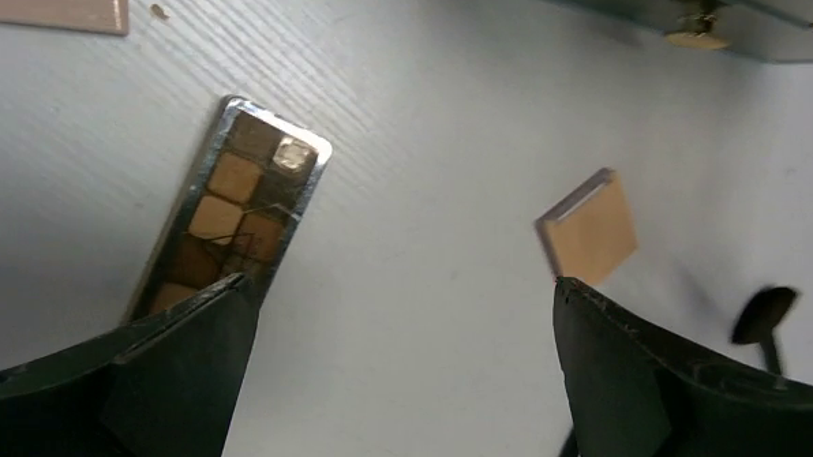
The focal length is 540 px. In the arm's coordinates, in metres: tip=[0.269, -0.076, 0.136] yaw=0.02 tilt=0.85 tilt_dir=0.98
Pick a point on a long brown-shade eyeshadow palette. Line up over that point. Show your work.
Long brown-shade eyeshadow palette: pixel (239, 209)
Spot straight below the gripper: (270, 215)
Offset right in the image: about -0.014 m
Offset up in the image: about 0.004 m
Image right, in the arm's axes = (cos(yaw), sin(yaw)) = (cos(0.02), sin(0.02)) = (1.000, 0.020)
Image up, in the arm's axes = (-sin(yaw), cos(yaw)) = (-0.020, 1.000)
Move = offset right * image right + offset up * image up = -0.014 * (1.000, 0.020) + 0.004 * (-0.020, 1.000) = (-0.014, 0.004) m
Target = tip + move = (0.269, -0.076) + (-0.014, 0.004) = (0.255, -0.072) m
Length of the move = sqrt((-0.014)^2 + 0.004^2) = 0.015 m
Lined up before moving (within 0.02 m)? 0.015 < 0.02, so yes
